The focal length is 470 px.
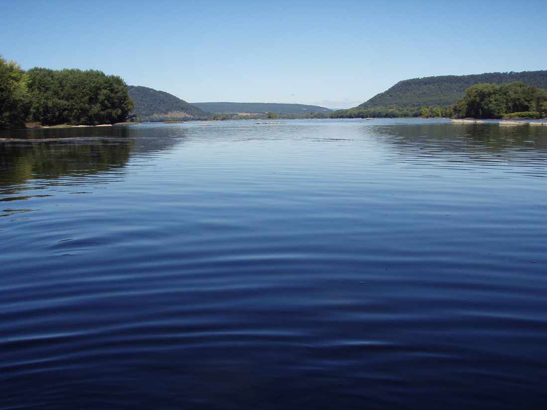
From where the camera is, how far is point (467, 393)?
434 centimetres

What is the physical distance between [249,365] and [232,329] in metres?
0.91

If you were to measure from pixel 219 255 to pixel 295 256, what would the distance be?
1423mm

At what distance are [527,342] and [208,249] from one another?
573cm

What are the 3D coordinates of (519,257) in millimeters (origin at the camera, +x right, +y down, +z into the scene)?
(4449, 959, 8594)

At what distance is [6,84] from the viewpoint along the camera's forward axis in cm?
7769

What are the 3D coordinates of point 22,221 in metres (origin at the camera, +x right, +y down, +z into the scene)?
(-6.42, 0.41, 12.12)

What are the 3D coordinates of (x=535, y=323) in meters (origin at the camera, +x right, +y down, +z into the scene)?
(3.23, 1.46, 5.86)

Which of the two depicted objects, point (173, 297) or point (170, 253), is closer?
point (173, 297)

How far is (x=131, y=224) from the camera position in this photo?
452 inches

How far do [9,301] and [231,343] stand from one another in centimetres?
355

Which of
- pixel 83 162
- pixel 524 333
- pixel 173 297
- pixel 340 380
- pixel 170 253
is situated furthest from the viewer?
pixel 83 162

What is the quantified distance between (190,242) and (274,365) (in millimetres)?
5293

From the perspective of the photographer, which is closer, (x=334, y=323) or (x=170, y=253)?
(x=334, y=323)

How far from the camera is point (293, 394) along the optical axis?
14.1 ft

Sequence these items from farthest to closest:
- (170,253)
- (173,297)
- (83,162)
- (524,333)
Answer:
1. (83,162)
2. (170,253)
3. (173,297)
4. (524,333)

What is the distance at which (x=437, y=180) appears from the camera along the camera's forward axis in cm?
1873

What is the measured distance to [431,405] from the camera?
414cm

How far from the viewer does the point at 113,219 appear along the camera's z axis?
39.9ft

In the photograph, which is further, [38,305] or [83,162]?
[83,162]

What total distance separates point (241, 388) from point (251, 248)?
4935mm

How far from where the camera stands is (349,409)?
4.10 meters

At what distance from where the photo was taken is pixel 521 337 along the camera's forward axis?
5.48m
